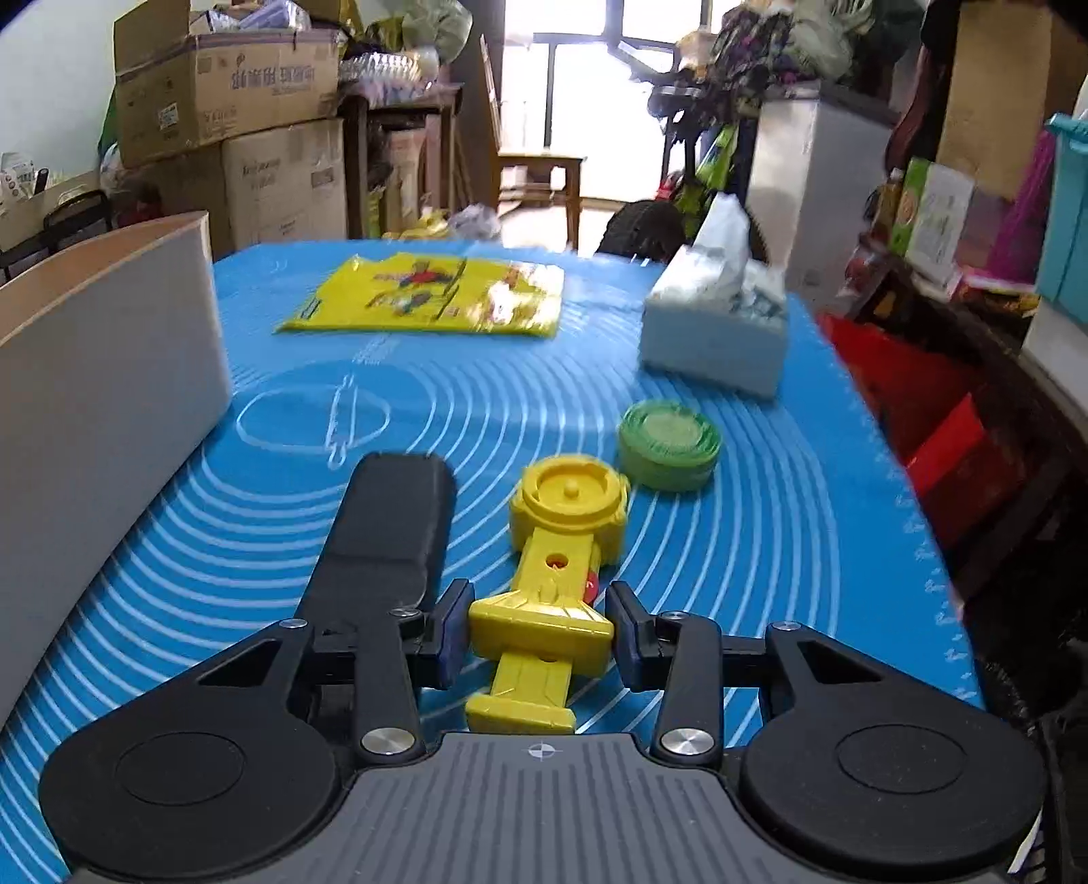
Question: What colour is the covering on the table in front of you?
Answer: It is blue with white lines.

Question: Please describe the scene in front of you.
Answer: I'm at a table with a patterned covering, and a plastic toy is between my gripper's jaws. Around it are a dark elongated object, a round disc, a tissue box and a flat printed packet. The room behind is cluttered, with stacked cardboard boxes, a wooden chair and a bright window or doorway.

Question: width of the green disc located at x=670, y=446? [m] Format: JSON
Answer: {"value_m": 0.048}

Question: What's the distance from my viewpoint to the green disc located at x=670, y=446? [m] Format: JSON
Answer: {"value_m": 0.225}

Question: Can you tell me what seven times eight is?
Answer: Seven times eight is fifty-six.

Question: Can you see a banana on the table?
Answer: No, there is no banana on the table.

